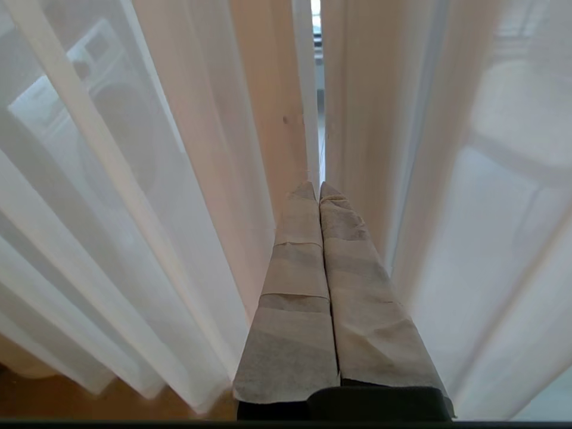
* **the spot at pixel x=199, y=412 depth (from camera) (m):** 1.20
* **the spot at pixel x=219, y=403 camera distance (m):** 1.21
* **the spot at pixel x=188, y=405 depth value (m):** 1.21
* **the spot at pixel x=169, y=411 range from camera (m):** 1.24
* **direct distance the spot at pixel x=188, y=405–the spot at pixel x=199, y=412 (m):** 0.04
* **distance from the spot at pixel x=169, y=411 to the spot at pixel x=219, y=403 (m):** 0.18
